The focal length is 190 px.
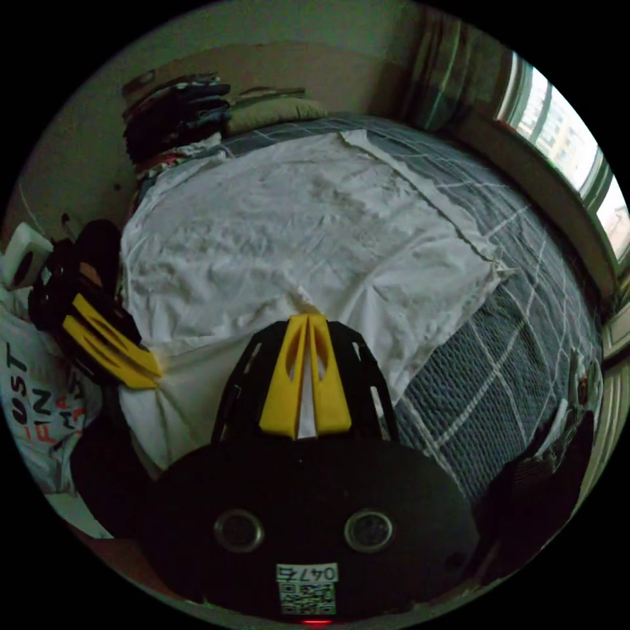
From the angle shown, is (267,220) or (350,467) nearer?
(350,467)

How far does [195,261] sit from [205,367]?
0.157 m

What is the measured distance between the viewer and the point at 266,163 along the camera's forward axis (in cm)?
35.5

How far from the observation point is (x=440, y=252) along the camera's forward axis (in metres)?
0.267

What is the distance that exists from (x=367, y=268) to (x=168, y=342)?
0.274 m

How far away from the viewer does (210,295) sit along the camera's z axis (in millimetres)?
213

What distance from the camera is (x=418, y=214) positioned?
12.05 inches

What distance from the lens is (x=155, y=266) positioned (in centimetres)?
22.2

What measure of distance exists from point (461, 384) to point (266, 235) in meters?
0.350

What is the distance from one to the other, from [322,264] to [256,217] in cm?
14.6

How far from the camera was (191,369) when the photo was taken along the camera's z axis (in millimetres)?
177

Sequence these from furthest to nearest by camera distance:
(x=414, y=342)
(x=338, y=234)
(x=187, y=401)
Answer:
(x=338, y=234)
(x=414, y=342)
(x=187, y=401)

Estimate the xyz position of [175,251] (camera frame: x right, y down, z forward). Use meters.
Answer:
(-0.228, -0.112, 0.234)

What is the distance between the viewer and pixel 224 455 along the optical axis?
0.044 meters

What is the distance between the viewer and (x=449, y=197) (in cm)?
36.2

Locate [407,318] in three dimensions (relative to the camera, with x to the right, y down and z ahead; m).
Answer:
(0.111, -0.004, 0.215)

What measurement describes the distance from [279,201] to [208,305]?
8.82 inches

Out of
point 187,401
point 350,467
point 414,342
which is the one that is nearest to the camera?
point 350,467

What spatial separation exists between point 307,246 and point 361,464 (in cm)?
25.6

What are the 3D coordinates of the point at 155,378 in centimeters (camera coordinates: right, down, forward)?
(-19.2, 6.8, 16.3)

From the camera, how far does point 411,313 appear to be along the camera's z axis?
0.724 ft

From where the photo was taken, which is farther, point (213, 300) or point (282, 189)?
point (282, 189)
